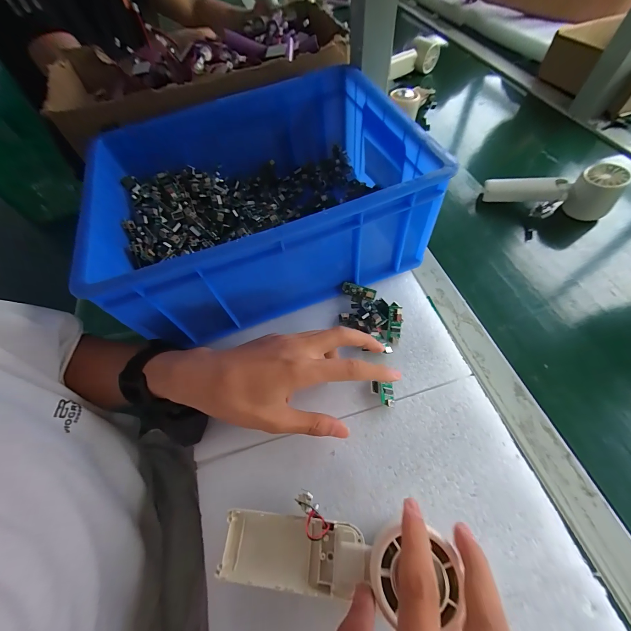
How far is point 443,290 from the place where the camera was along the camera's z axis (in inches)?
14.62

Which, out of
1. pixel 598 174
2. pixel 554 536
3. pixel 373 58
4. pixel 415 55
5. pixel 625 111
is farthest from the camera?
pixel 415 55

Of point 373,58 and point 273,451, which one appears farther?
point 373,58

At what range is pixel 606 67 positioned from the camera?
476 mm

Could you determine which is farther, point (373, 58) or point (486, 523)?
point (373, 58)

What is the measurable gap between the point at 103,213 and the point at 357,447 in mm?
355

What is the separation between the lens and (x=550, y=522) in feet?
0.728

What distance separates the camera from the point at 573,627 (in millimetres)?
195

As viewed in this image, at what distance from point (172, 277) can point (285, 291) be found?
0.384ft

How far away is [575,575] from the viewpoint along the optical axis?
0.677ft

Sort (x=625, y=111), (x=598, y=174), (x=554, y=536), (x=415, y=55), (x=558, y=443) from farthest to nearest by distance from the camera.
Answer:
(x=415, y=55), (x=625, y=111), (x=598, y=174), (x=558, y=443), (x=554, y=536)

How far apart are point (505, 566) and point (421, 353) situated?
6.75 inches

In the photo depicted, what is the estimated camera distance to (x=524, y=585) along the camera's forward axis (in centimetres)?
20.5

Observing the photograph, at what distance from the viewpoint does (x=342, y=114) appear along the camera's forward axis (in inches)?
16.03

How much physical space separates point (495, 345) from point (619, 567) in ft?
0.642

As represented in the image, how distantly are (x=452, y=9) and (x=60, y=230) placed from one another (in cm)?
212.2

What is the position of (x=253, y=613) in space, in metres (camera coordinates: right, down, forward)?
(-0.045, 0.219, 0.210)

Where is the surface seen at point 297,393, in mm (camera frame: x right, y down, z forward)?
(-17, 76, 281)

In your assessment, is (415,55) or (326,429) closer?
(326,429)

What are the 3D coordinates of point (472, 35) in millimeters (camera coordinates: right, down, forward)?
(438, -781, 812)

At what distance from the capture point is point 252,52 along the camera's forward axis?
1.460 feet

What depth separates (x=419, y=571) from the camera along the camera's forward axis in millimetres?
144

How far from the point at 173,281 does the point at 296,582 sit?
9.73 inches
